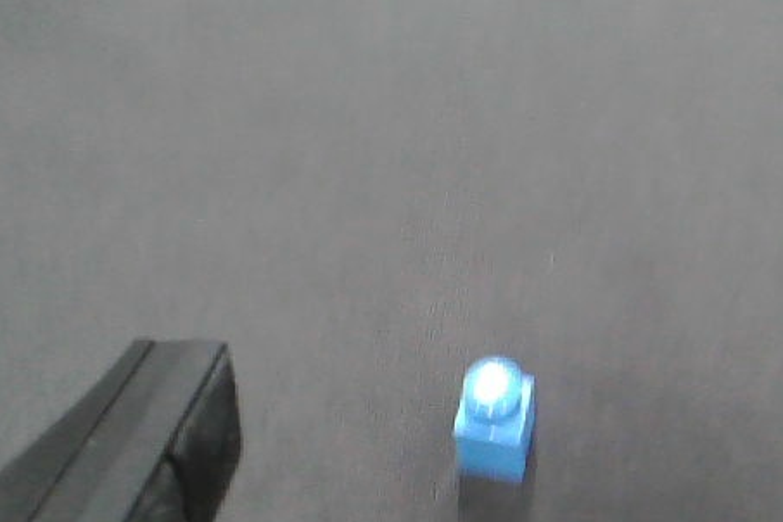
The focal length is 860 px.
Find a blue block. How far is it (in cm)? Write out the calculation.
Position in the image: (495, 424)
Edge pixels: (458, 411), (533, 424)
Size in pixels = sqrt((533 - 458)^2 + (424 - 411)^2) = 76 px
Real size ≈ 3.6 cm
Distance = focal length * real size / size in pixels = 860 * 3.6 / 76 = 40.7 cm
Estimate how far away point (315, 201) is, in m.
0.575
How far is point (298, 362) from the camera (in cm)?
47.6
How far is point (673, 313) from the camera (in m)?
0.492
